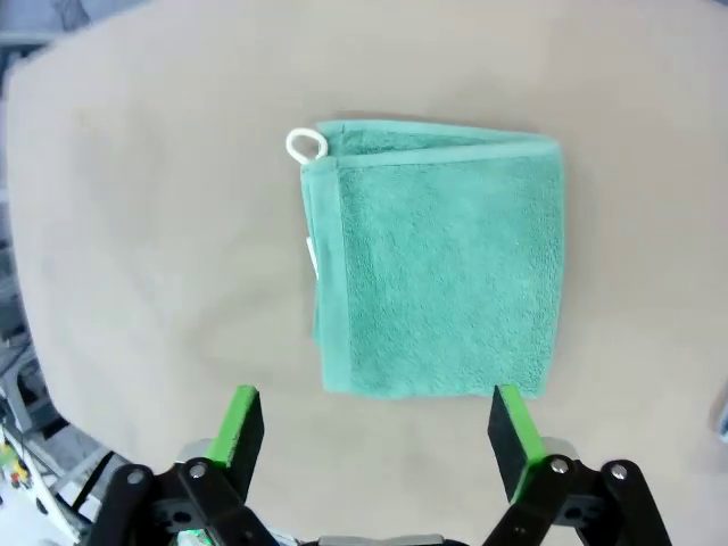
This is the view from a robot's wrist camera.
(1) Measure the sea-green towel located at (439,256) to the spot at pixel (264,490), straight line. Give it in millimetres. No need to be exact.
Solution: 345 millimetres
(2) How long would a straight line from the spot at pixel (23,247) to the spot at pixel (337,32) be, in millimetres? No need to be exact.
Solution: 555 millimetres
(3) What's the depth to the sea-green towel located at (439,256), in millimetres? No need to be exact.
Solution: 275 millimetres
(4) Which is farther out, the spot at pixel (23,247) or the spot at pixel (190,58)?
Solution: the spot at pixel (23,247)
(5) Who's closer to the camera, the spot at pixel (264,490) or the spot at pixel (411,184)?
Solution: the spot at pixel (411,184)
